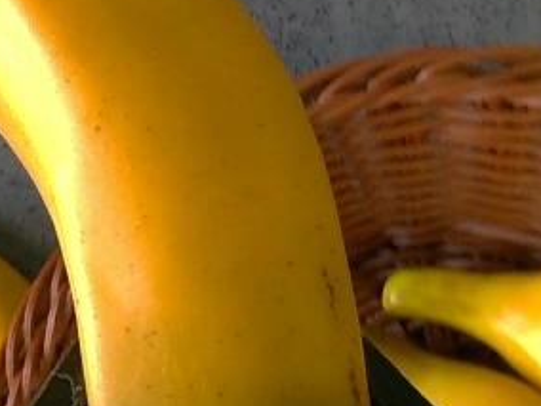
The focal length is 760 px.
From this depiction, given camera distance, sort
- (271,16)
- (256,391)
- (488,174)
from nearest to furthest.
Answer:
(256,391) < (488,174) < (271,16)

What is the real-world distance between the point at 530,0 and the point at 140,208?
0.23 m

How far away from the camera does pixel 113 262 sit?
3.15 inches

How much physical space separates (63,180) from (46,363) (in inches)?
4.86

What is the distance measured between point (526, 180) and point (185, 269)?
0.495 ft

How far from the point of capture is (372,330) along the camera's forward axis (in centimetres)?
21.4

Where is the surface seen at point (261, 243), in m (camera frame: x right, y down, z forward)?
(-0.001, 0.004, 0.080)

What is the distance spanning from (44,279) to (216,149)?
0.14 meters

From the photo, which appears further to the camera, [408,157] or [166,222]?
[408,157]

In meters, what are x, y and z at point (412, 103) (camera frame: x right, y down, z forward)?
(0.035, -0.025, 0.199)

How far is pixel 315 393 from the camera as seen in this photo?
0.08m

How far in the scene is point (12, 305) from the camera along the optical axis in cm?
24.0

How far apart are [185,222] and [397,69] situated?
5.13 inches

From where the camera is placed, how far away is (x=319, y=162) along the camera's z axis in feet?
0.30

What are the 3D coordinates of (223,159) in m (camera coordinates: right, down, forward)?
(-0.005, -0.005, 0.081)

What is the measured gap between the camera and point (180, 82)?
83 mm

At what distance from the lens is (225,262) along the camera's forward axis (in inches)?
3.09

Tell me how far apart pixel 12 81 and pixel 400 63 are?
12.9cm

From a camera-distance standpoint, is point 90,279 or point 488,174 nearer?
point 90,279

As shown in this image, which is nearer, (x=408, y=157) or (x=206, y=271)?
(x=206, y=271)

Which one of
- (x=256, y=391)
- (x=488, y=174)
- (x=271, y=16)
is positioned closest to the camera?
(x=256, y=391)

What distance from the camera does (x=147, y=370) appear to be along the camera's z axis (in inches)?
3.03

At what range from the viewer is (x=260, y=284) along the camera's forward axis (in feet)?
0.26
